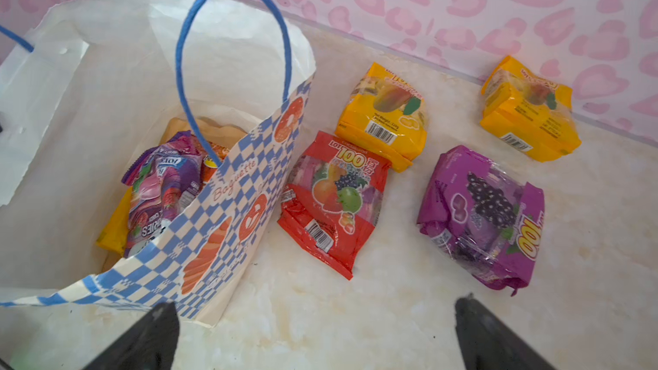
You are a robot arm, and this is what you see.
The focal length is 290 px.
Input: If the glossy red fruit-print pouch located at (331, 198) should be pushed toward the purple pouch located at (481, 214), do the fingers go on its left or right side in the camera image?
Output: left
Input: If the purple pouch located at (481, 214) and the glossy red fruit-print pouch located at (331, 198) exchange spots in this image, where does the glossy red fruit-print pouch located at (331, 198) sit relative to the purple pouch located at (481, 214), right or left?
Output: right
